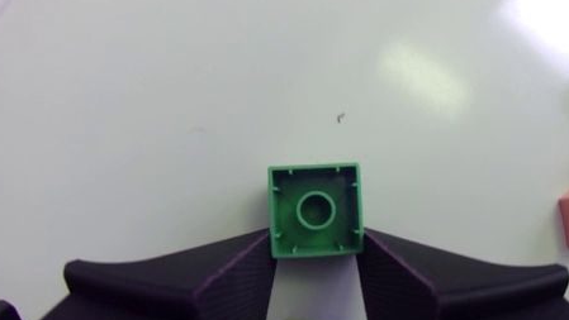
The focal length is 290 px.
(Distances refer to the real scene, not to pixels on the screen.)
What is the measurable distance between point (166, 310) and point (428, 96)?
129 mm

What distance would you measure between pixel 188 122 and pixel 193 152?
1.5cm

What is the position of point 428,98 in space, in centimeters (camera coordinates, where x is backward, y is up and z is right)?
(-11.9, 2.9, 6.6)

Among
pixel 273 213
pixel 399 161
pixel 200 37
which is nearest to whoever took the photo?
pixel 273 213

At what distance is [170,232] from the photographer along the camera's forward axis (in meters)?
0.119

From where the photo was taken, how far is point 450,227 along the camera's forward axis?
10.7cm

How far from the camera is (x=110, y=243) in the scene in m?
0.121

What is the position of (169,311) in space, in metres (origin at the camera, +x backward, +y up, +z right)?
(-0.042, -0.026, -0.020)

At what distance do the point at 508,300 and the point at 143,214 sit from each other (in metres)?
0.137

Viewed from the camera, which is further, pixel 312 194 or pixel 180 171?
pixel 180 171

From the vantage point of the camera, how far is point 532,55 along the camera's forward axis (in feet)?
0.387

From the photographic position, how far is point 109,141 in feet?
0.432

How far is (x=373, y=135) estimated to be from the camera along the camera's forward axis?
118 mm

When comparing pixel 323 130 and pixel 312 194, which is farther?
pixel 323 130

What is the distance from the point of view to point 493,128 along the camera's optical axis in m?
0.113

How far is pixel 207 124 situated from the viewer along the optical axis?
0.127m

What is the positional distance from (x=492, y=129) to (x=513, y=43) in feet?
0.215

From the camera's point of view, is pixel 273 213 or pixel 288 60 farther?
pixel 288 60

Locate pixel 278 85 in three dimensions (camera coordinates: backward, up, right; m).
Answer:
(-0.127, 0.034, -0.003)

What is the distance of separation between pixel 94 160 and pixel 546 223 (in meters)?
0.242

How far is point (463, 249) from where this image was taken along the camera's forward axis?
0.105 meters

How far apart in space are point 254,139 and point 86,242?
0.107 metres

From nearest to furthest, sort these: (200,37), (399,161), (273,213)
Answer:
(273,213) → (399,161) → (200,37)
